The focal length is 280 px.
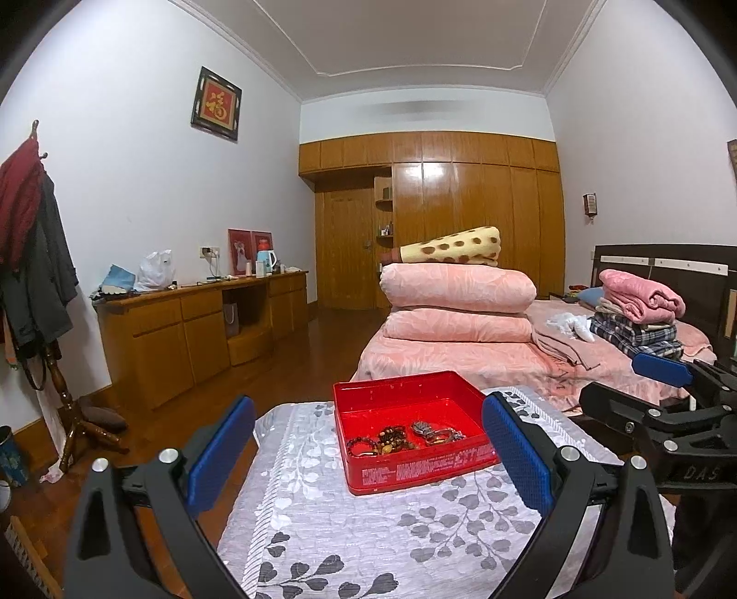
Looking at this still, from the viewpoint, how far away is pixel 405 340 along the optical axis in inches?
44.85

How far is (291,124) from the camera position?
3.131 metres

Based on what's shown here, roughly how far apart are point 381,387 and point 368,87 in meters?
4.100

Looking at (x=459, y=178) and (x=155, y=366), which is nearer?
(x=155, y=366)

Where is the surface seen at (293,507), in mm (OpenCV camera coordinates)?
(-94, 240, 284)

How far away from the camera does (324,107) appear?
10.636 ft

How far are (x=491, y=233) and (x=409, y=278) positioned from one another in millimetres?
410

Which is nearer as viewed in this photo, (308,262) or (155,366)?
(155,366)

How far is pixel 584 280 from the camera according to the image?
249.9 cm

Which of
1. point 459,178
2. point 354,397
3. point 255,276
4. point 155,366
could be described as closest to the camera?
point 354,397

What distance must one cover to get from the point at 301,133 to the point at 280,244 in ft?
5.773

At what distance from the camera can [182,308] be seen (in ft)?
4.541

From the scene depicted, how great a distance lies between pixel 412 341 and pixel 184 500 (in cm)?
110.1

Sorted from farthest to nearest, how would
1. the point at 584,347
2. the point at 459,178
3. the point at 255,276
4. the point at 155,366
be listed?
the point at 459,178, the point at 255,276, the point at 155,366, the point at 584,347

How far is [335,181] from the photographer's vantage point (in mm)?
3885

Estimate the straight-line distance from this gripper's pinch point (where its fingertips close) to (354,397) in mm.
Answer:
412

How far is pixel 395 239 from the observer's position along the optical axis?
3409 millimetres

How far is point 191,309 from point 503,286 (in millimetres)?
1643

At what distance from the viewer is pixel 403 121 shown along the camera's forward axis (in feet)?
10.147

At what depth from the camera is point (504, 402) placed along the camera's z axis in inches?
3.76

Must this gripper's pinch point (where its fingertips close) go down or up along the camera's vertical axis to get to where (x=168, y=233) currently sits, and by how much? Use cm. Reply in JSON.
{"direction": "up", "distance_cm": 62.8}

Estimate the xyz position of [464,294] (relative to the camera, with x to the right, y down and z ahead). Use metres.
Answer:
(0.366, -0.074, 1.047)

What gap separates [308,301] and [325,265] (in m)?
0.625

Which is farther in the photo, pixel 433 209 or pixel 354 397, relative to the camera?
pixel 433 209

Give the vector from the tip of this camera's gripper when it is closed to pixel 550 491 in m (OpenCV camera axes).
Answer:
(0.051, 0.015, -0.075)

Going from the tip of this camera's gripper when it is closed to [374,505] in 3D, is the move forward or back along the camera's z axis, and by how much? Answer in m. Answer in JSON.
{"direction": "forward", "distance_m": 0.162}

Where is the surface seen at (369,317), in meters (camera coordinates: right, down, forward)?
(0.005, 0.046, 3.527)
